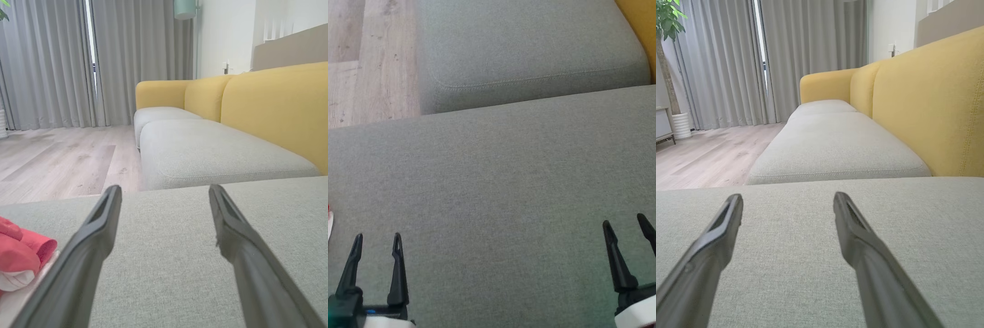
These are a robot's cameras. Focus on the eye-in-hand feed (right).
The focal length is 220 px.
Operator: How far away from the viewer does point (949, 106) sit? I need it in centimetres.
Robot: 64.1 centimetres
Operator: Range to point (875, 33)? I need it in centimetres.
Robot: 287.4 centimetres
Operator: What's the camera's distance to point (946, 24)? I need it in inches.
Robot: 51.0 inches
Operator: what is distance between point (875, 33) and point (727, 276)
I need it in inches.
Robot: 126.4 inches
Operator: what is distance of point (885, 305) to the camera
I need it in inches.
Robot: 2.4 inches
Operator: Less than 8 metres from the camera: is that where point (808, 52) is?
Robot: yes
